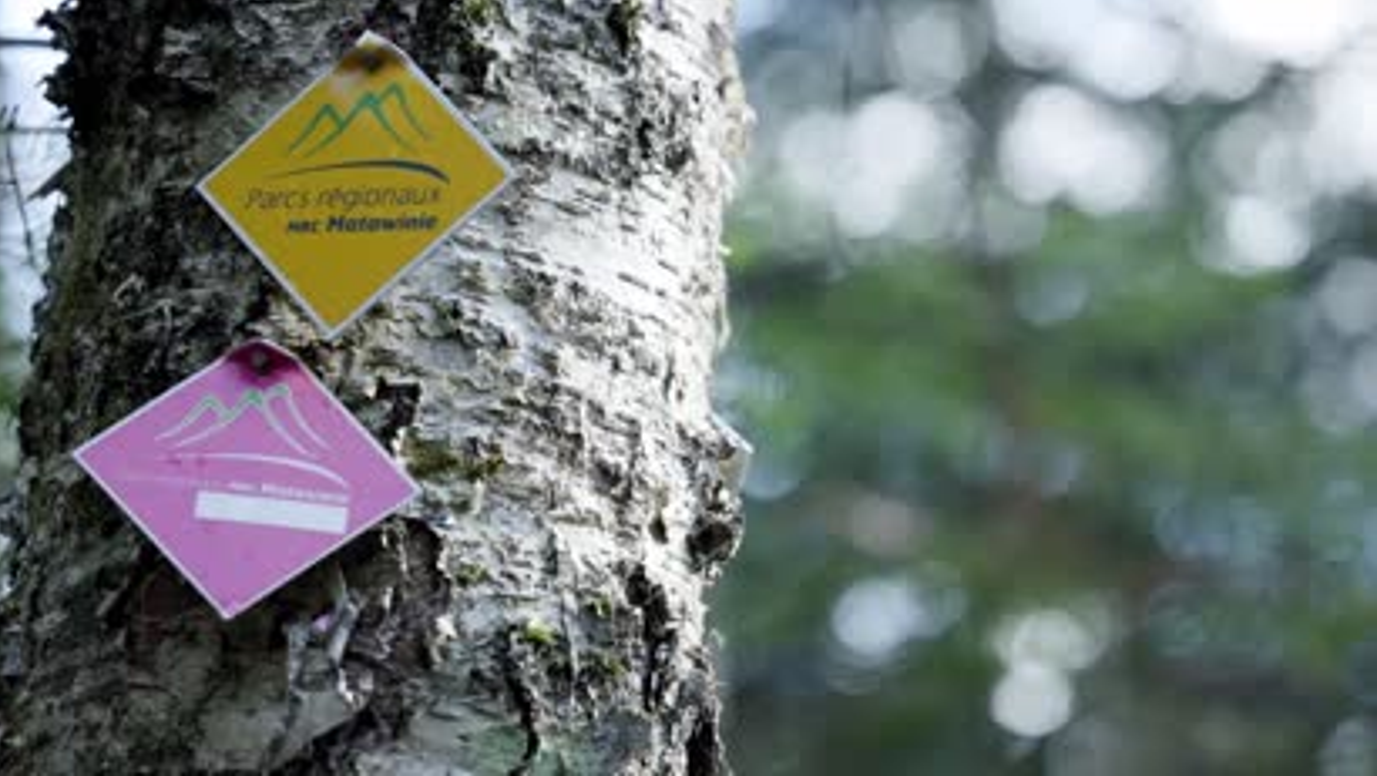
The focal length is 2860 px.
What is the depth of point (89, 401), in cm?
114.3
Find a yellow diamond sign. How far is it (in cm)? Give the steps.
Location: (354, 183)
Opposite edges: (260, 256), (451, 105)
Apparent size = sqrt((451 - 260)^2 + (256 - 105)^2) = 243 px
Physical size ≈ 9.8 cm
Depth = focal length * physical size / apparent size = 2860 * 9.8 / 243 = 115.3 cm
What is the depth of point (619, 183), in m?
1.19
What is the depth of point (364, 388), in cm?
111.1
